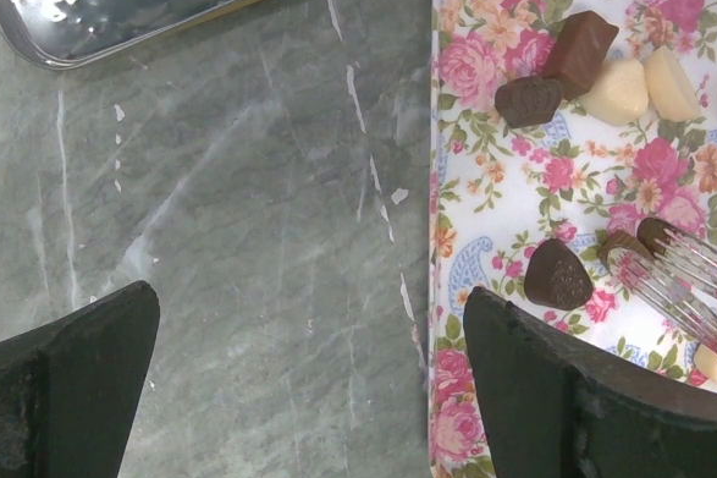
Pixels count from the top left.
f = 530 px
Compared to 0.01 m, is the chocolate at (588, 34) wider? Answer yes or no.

Yes

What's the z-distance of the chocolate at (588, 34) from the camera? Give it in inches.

It's roughly 9.4 in from the lens.

